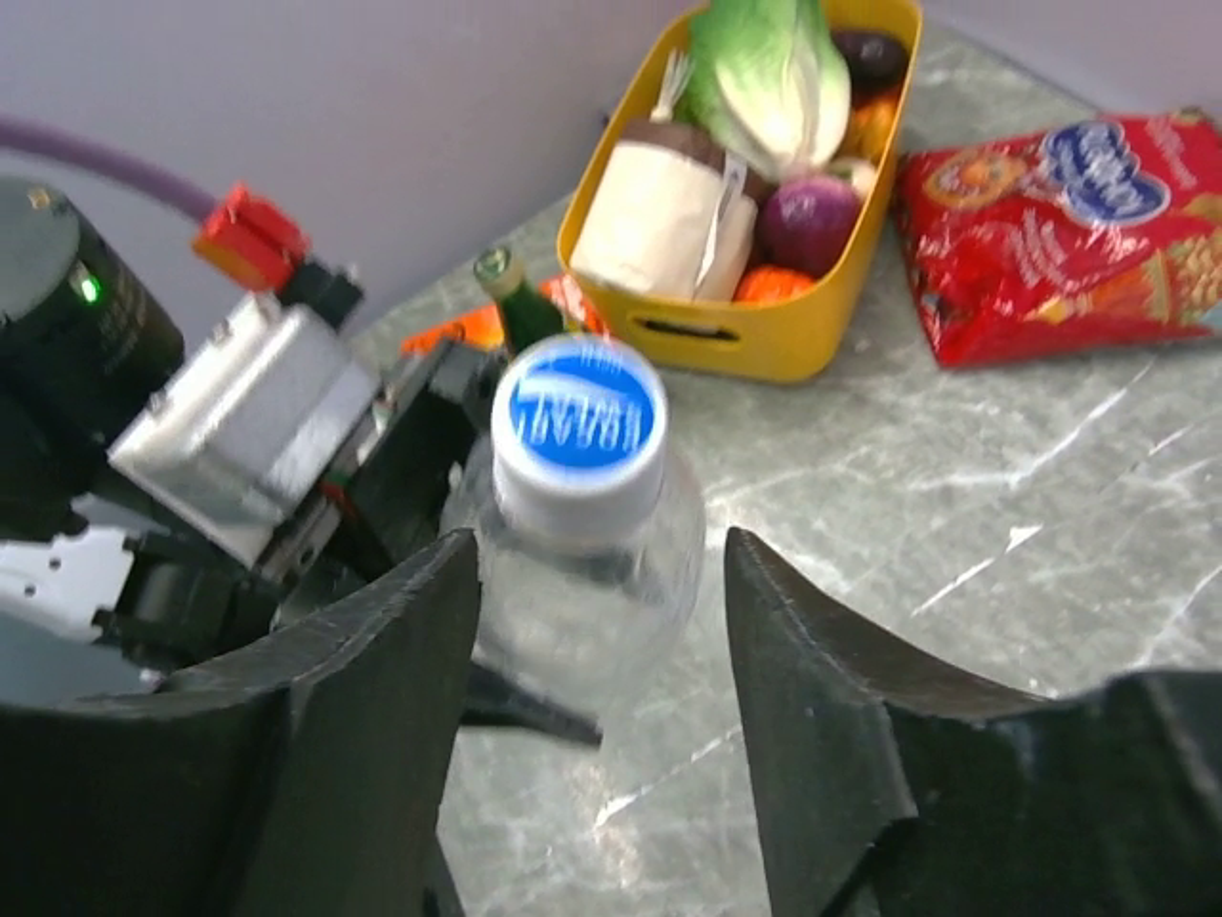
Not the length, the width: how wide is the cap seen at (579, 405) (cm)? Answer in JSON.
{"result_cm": 2.8}

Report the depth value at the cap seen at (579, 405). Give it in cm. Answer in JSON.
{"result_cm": 12.4}

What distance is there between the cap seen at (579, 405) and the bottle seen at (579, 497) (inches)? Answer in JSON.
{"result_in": 0.6}

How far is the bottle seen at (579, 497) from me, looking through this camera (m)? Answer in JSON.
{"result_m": 0.121}

